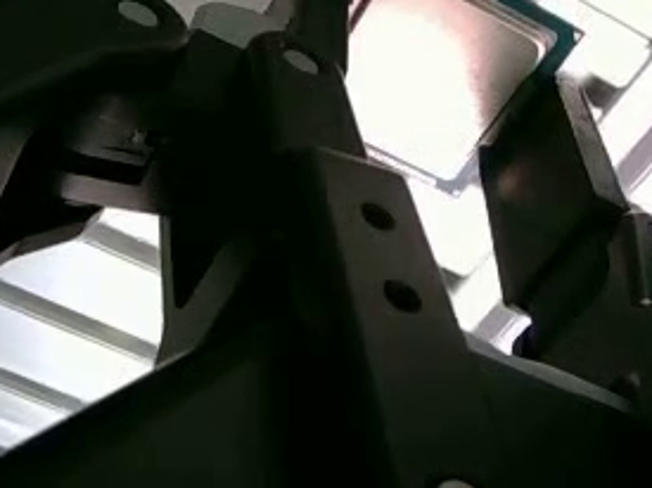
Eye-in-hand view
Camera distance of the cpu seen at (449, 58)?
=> 153 mm
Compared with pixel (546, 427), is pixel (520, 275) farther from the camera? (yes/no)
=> Yes
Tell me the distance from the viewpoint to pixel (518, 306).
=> 141 mm
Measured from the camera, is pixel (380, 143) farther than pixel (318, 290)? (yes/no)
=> Yes
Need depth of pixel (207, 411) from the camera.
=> 74 mm
